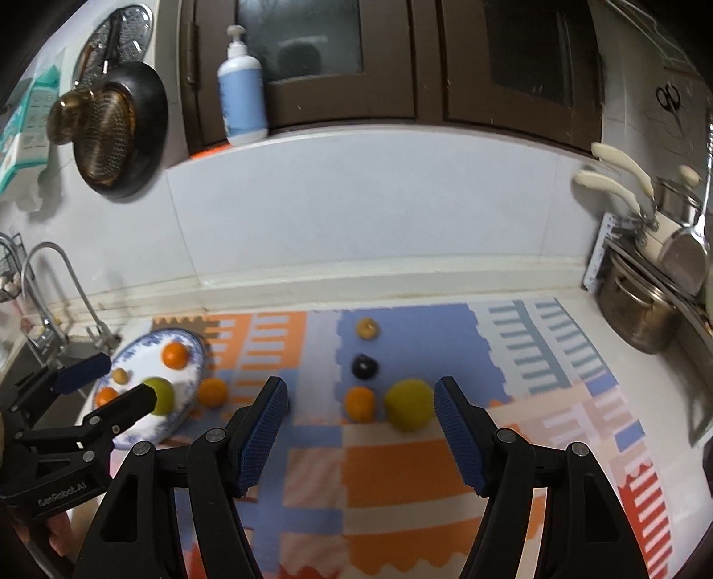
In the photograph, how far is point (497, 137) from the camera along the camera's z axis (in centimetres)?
30.1

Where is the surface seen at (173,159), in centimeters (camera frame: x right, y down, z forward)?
(-27.9, -21.9, 29.6)

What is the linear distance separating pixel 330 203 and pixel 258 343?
0.210 metres

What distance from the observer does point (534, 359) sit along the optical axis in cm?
29.9

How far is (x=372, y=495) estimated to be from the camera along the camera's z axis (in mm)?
195

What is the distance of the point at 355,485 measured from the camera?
0.203 meters

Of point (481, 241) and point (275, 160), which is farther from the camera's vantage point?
point (481, 241)

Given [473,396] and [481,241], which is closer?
[473,396]

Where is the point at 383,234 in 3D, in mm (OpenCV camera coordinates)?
(32, -101, 376)

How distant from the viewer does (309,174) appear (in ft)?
1.046

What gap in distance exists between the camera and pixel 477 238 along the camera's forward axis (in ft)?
1.252

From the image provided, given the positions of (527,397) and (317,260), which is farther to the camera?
(317,260)

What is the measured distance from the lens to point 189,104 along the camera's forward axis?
27.9 centimetres

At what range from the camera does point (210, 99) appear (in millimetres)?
283

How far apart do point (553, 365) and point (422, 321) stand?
0.192 meters

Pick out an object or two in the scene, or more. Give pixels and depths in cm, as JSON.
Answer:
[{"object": "small orange", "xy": [358, 402], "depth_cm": 24.9}, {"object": "green fruit", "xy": [160, 395], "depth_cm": 23.7}, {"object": "blue-and-white plate", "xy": [134, 355], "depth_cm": 32.4}, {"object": "yellow-green fruit", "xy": [408, 405], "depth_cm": 22.7}]

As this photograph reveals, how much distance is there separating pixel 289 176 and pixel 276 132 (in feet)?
0.291

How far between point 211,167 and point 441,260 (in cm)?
36.0
